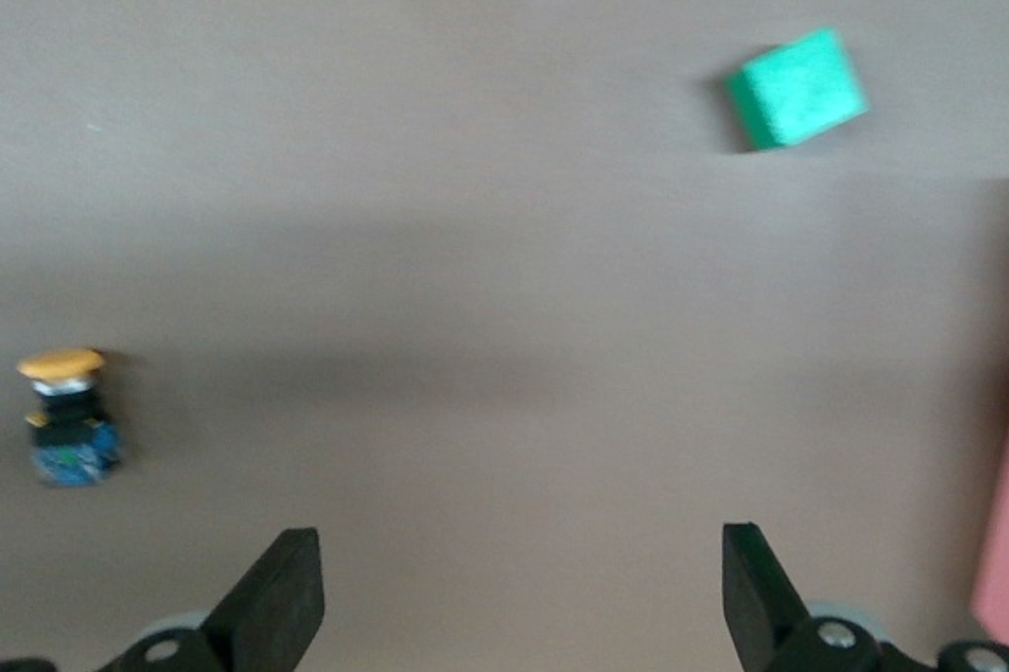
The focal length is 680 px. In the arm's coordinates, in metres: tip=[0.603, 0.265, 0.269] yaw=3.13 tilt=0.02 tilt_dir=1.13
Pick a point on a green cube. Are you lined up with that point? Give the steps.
Green cube: pixel (800, 90)
Where the gripper would land: (550, 325)
Offset right in the picture: about 0.134 m
Offset up in the picture: about 0.135 m
Picture right, in the arm's axes = (cos(yaw), sin(yaw)) = (cos(3.13), sin(3.13)) = (-1.000, 0.012)
Picture up, in the arm's axes = (-sin(yaw), cos(yaw)) = (-0.012, -1.000)
Move = offset right * picture right + offset up * picture up = 0.134 * (-1.000, 0.012) + 0.135 * (-0.012, -1.000) = (-0.136, -0.133) m
New position = tip + move = (0.603, 0.265) + (-0.136, -0.133) = (0.467, 0.132) m
Length of the move = sqrt((-0.136)^2 + (-0.133)^2) = 0.190 m
Lined up (within 0.02 m)? 0.190 >= 0.02, so no
